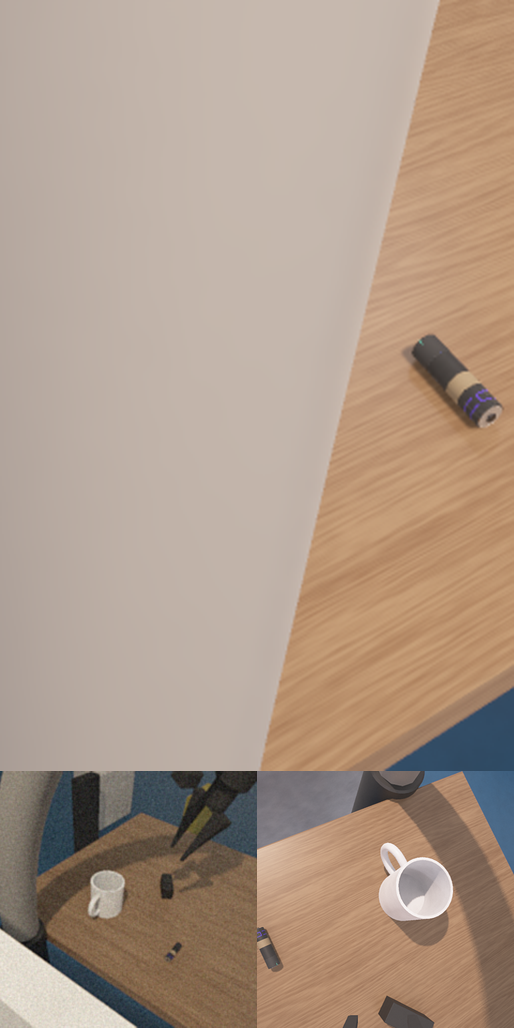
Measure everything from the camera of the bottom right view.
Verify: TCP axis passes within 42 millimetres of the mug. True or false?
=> False
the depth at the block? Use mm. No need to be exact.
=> 302
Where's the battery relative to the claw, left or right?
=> left
